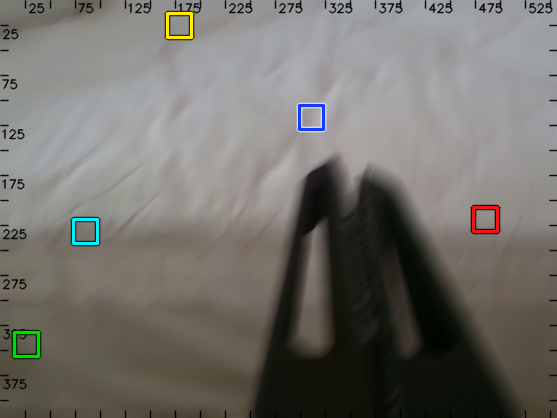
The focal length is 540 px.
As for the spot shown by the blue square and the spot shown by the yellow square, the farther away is the spot shown by the yellow square.
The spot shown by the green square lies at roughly 46.3 centimeters from the camera.
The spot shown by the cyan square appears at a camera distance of 41.1 centimeters.
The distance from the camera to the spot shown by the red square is 37.1 centimeters.
